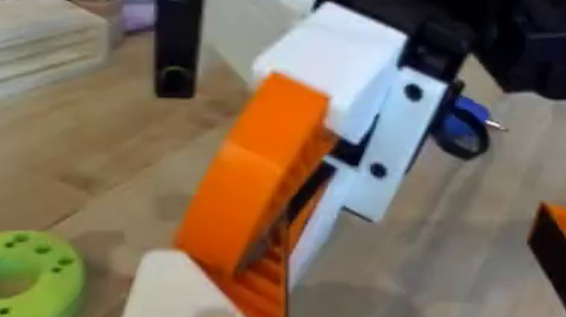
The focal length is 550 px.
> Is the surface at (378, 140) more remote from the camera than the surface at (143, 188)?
nope
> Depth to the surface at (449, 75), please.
approx. 0.203 metres
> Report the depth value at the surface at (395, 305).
approx. 0.383 metres
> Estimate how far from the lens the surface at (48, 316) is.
approx. 0.316 metres
